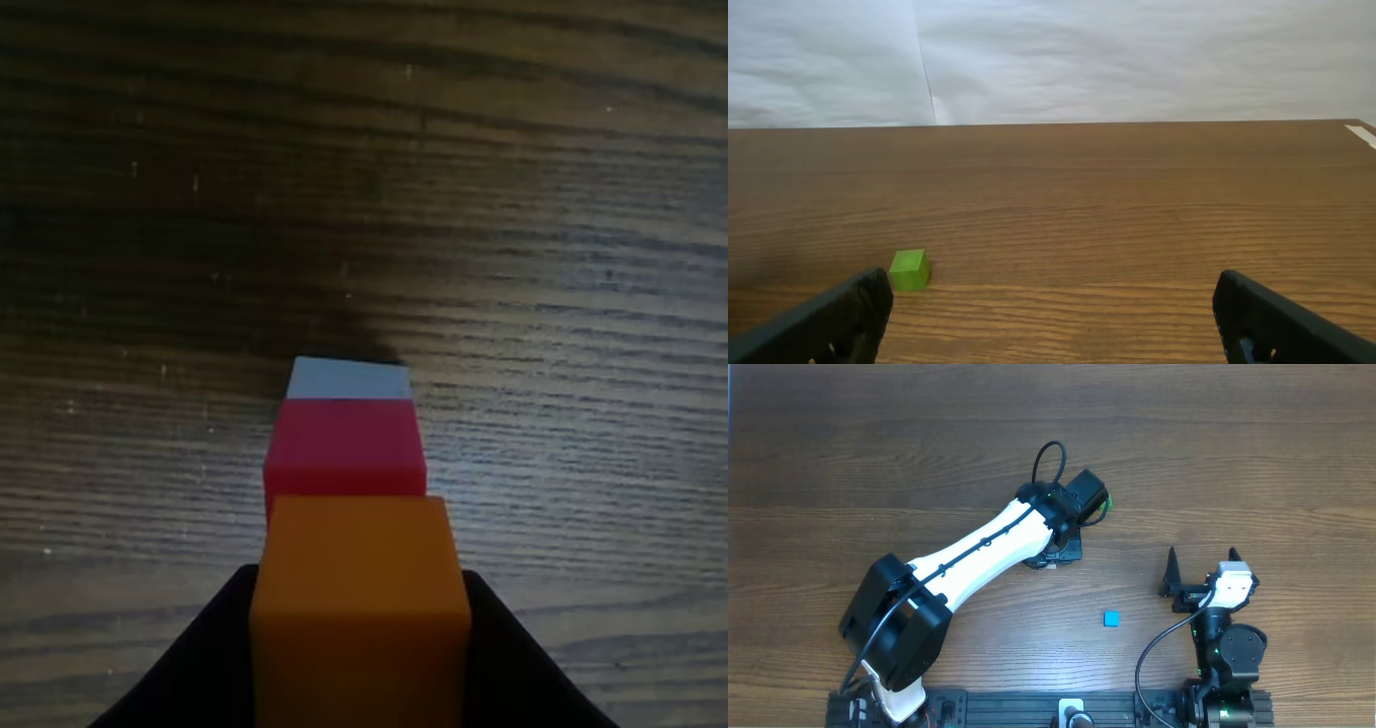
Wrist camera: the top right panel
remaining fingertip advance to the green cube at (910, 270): 6in.
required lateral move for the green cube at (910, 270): Left.
